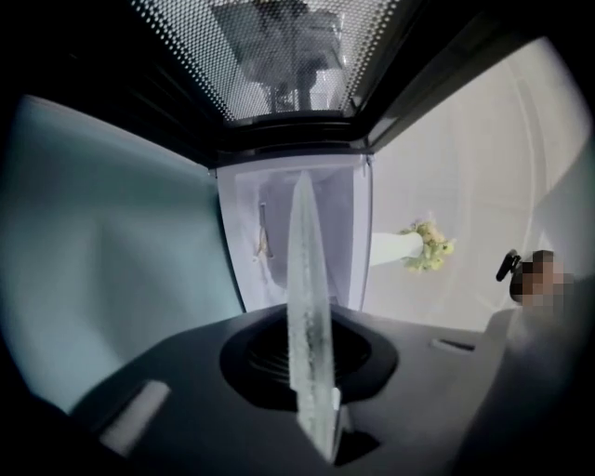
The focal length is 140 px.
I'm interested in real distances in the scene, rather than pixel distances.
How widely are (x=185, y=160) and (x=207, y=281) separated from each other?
0.519 feet

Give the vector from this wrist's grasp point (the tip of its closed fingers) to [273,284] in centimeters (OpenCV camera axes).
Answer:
(-8.0, 7.7, 25.0)

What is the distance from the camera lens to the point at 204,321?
14.7cm

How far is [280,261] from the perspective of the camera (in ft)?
1.439

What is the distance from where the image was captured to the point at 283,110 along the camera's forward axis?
0.314ft

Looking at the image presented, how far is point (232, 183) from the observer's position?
0.185m

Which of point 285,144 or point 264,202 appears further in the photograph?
point 264,202

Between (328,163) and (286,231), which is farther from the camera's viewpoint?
(286,231)

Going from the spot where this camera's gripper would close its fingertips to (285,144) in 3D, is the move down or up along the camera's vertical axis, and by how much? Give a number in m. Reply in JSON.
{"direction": "up", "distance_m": 0.153}

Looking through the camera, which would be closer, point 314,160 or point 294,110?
point 294,110

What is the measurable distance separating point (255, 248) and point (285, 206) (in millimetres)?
218

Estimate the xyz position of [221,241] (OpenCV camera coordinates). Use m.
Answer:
(-0.130, 0.008, 0.212)

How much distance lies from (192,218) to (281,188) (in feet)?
1.040

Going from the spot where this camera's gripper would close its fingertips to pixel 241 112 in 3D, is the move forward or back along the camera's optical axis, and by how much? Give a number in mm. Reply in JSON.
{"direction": "back", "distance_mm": 19}

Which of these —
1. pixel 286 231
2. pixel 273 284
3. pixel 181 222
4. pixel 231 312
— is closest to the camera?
pixel 181 222

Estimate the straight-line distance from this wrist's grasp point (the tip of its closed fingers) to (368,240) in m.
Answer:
0.152

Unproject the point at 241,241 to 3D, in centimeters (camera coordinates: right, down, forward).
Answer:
(-9.5, 0.8, 21.3)

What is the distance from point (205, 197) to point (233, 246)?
87mm

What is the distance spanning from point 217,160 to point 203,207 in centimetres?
6.7

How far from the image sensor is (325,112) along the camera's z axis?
3.92 inches

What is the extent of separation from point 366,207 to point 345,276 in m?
0.136

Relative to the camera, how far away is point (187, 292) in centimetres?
12.7

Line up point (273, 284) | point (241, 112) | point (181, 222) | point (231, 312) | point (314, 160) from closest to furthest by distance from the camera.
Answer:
point (241, 112)
point (181, 222)
point (314, 160)
point (231, 312)
point (273, 284)

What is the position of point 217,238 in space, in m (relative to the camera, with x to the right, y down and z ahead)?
(-0.130, 0.003, 0.199)

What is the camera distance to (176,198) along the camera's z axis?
0.119m

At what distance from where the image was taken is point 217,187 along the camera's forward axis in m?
0.197

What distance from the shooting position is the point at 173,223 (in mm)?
116
